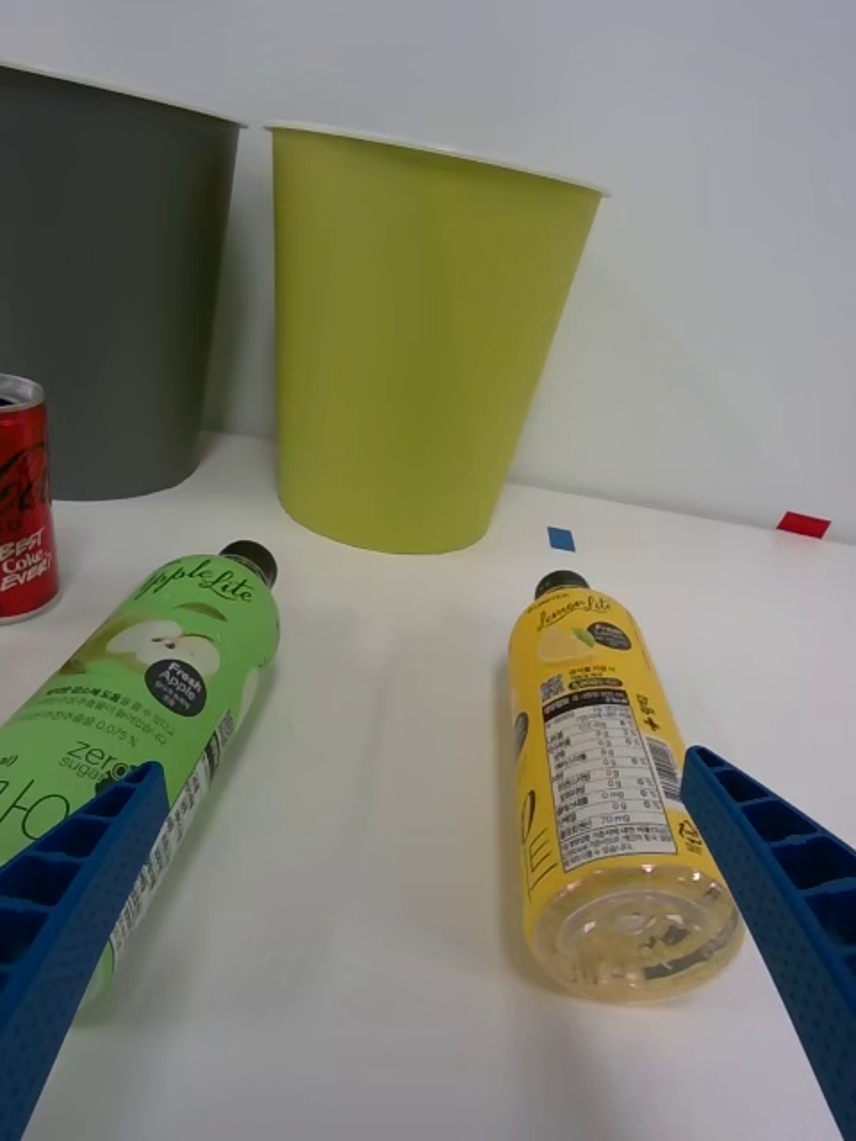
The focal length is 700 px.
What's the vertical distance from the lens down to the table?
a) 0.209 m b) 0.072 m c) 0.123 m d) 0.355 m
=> a)
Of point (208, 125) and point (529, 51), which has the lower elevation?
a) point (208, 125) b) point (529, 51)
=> a)
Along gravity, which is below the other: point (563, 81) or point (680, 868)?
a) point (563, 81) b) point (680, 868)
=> b)
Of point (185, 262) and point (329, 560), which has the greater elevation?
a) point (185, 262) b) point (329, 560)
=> a)
